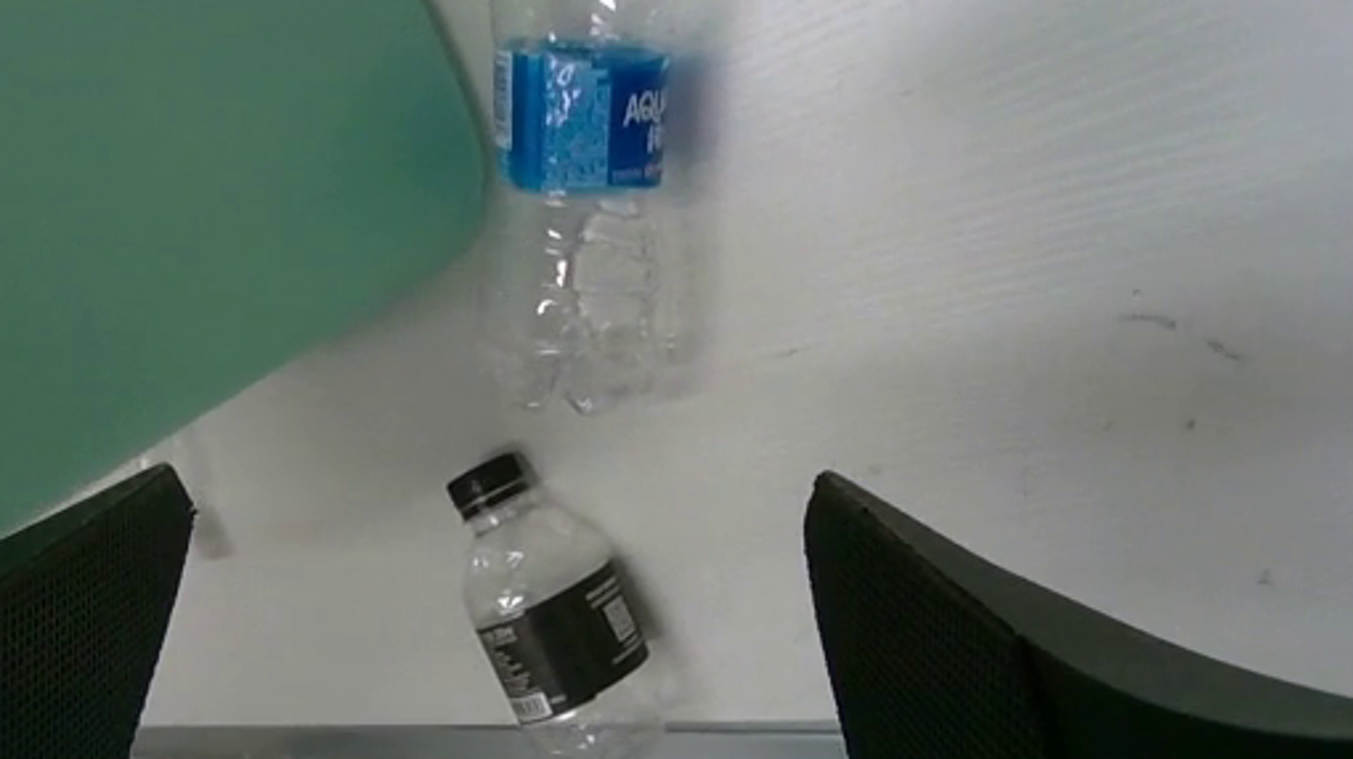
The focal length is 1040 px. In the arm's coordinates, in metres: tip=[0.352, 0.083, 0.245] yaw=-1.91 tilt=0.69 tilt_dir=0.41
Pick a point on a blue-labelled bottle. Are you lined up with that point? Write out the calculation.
Blue-labelled bottle: at (592, 115)
Going straight down, the gripper lands at: (876, 174)
Error right in the image ~ -0.076 m
Error up in the image ~ 0.020 m
Image right, in the arm's axes = (cos(yaw), sin(yaw)) = (cos(-1.91), sin(-1.91)) = (-0.333, -0.943)
Image up, in the arm's axes = (-sin(yaw), cos(yaw)) = (0.943, -0.333)
Move = error right * image right + error up * image up = -0.076 * (-0.333, -0.943) + 0.020 * (0.943, -0.333) = (0.044, 0.065) m
Goal = tip + move = (0.352, 0.083) + (0.044, 0.065) = (0.396, 0.148) m
Length of the move = sqrt(0.044**2 + 0.065**2) = 0.078 m
Lined up (within 0.02 m)? 0.078 >= 0.02, so no
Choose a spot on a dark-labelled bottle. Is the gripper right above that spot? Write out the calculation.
Dark-labelled bottle: at (555, 619)
Going straight down, the gripper lands at: (876, 174)
Error right in the image ~ -0.091 m
Error up in the image ~ -0.181 m
Image right, in the arm's axes = (cos(yaw), sin(yaw)) = (cos(-1.91), sin(-1.91)) = (-0.333, -0.943)
Image up, in the arm's axes = (-sin(yaw), cos(yaw)) = (0.943, -0.333)
Move = error right * image right + error up * image up = -0.091 * (-0.333, -0.943) + (-0.181) * (0.943, -0.333) = (-0.140, 0.146) m
Goal = tip + move = (0.352, 0.083) + (-0.140, 0.146) = (0.212, 0.229) m
Length of the move = sqrt((-0.140)**2 + 0.146**2) = 0.202 m
Lined up (within 0.02 m)? 0.202 >= 0.02, so no
